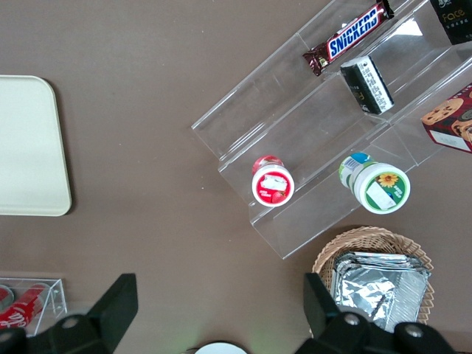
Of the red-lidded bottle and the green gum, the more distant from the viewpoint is the red-lidded bottle.
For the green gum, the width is 4.9 cm.
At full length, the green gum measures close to 9.1 cm.
